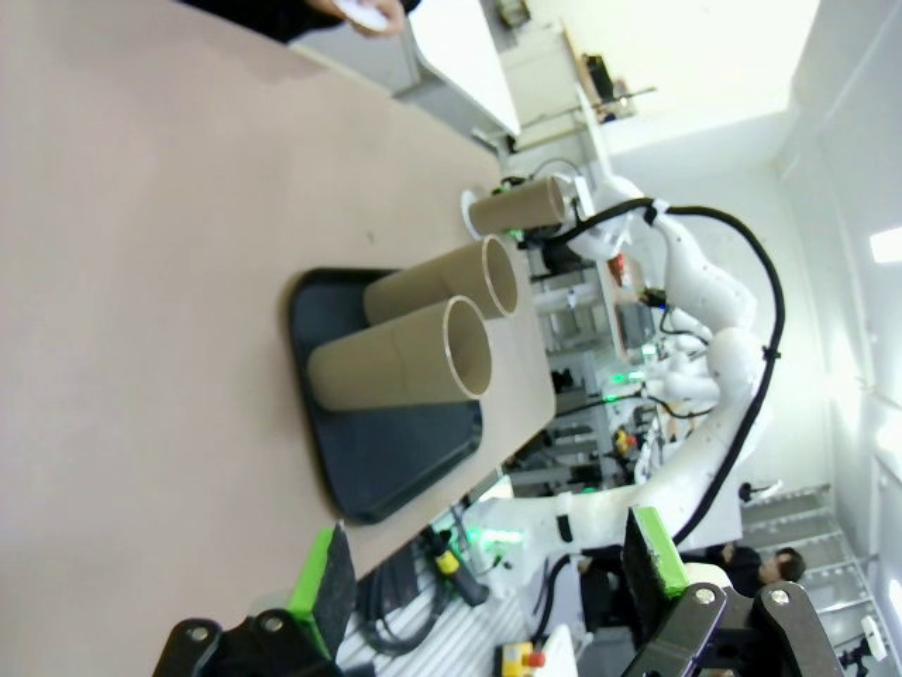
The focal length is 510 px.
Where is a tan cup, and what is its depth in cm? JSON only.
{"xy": [427, 356], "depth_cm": 39.2}
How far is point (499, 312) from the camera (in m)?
0.508
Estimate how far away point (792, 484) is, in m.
4.114
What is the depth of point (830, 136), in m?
2.741
